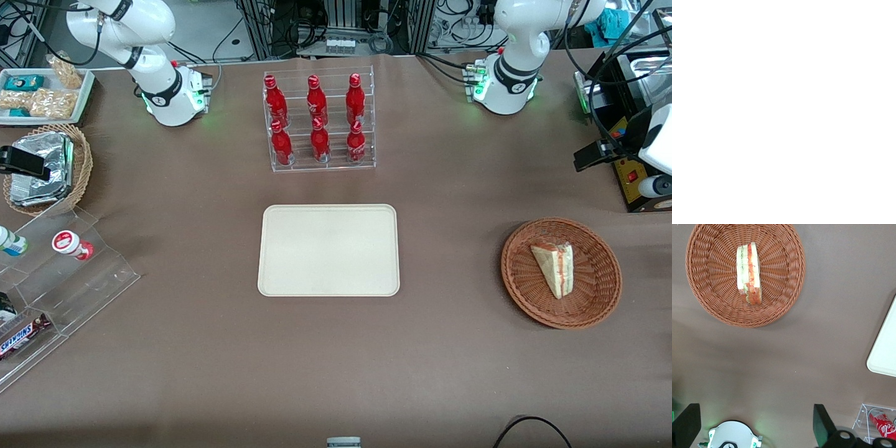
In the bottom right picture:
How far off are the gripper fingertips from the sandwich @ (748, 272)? 13.5 inches
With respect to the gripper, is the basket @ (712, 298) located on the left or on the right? Left
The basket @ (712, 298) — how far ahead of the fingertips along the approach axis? 15.1 inches
